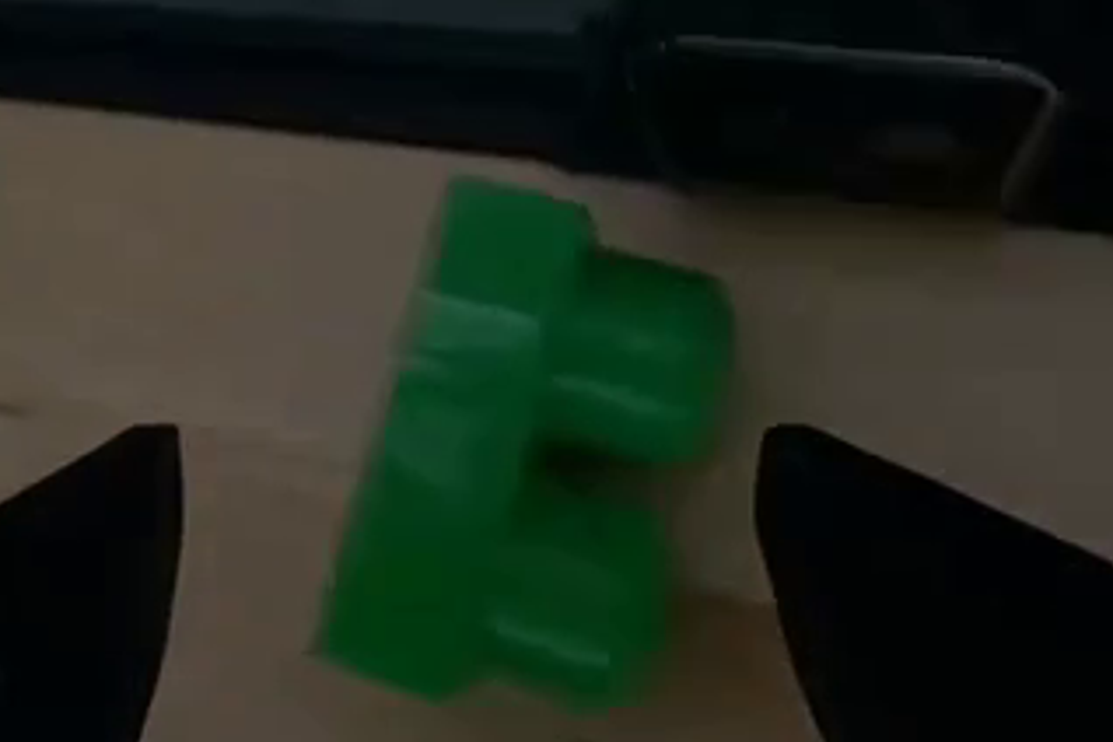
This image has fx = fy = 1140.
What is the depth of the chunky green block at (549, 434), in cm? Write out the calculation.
True size ≈ 5.7 cm
Endpoints: (475, 682), (605, 249)
Size in the image = √((605 - 475)² + (682 - 249)²) = 452 px
Depth = focal length · true size / size in the image = 1140 · 5.7 / 452 = 14.4 cm
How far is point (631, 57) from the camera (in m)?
0.12
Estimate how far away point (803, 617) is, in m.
0.10
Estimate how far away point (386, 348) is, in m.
0.18
